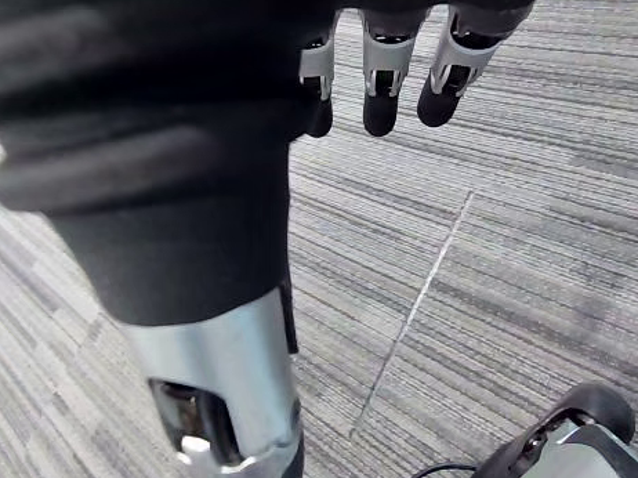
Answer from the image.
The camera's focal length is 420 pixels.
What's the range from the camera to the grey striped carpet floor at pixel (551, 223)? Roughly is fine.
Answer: 439 millimeters
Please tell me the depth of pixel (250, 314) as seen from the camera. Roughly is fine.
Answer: 68 millimeters
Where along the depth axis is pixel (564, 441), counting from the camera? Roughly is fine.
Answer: 301 millimeters
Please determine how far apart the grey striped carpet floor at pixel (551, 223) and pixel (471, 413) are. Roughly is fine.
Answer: 211 millimeters
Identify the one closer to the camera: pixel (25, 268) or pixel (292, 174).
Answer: pixel (292, 174)
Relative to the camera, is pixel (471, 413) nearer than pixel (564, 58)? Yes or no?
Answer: yes
